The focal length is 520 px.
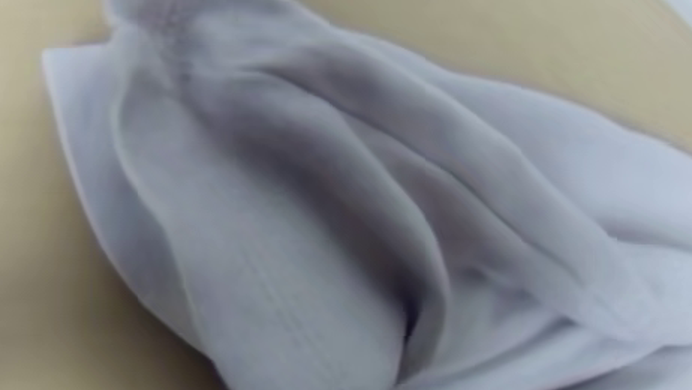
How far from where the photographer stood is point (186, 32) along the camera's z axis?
0.394ft

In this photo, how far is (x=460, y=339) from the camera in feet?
0.452

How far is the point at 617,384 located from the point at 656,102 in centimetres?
19.5

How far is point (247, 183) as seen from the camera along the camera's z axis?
0.112m

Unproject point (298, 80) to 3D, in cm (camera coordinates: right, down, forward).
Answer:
(-1.2, -2.9, 12.7)

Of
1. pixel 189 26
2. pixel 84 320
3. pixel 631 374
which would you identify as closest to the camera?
pixel 84 320

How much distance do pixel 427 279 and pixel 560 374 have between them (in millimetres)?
71

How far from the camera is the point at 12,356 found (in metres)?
0.083

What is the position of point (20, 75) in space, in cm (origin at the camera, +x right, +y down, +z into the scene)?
(-7.3, -2.9, 9.8)

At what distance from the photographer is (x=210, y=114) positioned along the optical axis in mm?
115

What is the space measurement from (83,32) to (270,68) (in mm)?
47

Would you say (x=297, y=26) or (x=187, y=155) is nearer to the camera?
(x=187, y=155)

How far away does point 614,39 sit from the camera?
0.274 m

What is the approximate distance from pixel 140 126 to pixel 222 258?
3.5 centimetres

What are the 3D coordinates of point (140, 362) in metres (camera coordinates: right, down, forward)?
(-0.042, 0.033, 0.096)

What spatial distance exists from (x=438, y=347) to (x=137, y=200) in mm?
85

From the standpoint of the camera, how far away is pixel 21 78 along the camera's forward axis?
0.322 ft

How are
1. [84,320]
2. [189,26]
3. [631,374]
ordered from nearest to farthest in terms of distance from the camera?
[84,320] < [189,26] < [631,374]

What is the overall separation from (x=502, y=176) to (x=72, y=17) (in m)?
0.129

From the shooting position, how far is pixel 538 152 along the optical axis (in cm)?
18.5

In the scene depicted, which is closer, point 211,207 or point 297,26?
point 211,207

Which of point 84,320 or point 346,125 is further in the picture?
point 346,125

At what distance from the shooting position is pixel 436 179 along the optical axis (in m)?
0.142
